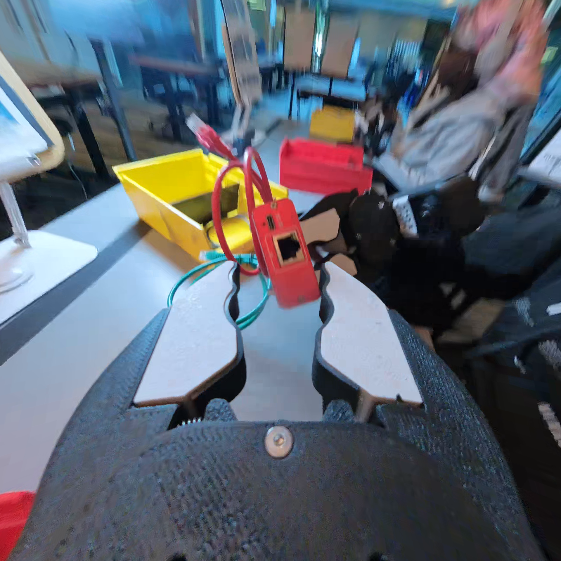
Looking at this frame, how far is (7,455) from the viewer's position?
22.8 centimetres

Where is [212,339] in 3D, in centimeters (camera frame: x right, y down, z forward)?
(-2.3, 2.0, 7.9)

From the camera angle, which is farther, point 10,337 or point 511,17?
point 511,17

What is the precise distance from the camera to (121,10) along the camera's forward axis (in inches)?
20.12

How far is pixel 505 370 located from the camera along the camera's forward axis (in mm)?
284

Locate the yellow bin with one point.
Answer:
[157, 188]

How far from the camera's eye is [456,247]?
386 millimetres

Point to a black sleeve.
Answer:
(425, 258)

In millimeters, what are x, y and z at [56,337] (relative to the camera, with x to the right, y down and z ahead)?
(-302, 77, 317)

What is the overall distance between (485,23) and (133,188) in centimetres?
111.7

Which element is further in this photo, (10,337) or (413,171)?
(413,171)

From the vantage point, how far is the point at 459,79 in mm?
809

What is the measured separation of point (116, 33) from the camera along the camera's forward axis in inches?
20.39

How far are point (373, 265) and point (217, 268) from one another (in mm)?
182

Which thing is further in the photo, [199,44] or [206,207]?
[199,44]

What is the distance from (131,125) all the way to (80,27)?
367.4cm

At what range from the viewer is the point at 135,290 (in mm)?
388

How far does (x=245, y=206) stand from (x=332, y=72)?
2304 millimetres

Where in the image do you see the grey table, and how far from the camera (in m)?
(91, 318), 0.343 m

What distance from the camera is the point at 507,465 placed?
0.239 metres
